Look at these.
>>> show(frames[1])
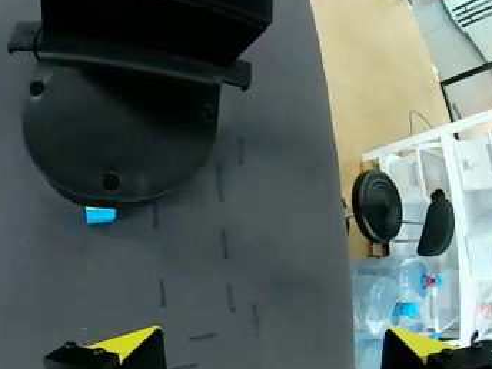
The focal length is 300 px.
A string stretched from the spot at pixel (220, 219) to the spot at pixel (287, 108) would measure 21 cm.
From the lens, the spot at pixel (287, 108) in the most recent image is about 46 cm away.
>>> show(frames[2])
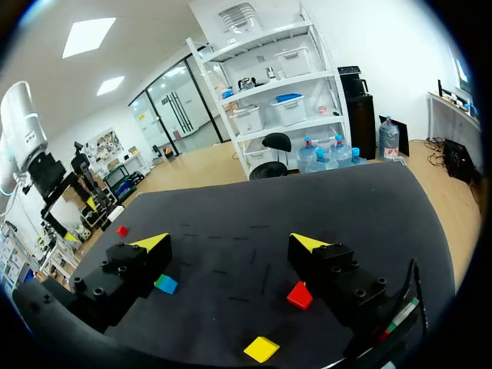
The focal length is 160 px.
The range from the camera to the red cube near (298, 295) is 16 cm.
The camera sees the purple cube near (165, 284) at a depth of 24 cm.
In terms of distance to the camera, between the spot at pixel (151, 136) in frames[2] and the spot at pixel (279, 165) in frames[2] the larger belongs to the spot at pixel (151, 136) in frames[2].
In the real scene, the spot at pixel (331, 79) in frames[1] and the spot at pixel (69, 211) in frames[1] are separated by 176 cm, point to point.
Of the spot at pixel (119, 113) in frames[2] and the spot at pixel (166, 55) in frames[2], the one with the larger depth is the spot at pixel (119, 113) in frames[2].
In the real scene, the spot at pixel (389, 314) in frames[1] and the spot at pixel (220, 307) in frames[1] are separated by 95 cm, point to point.
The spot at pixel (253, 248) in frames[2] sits 29 cm from the camera.
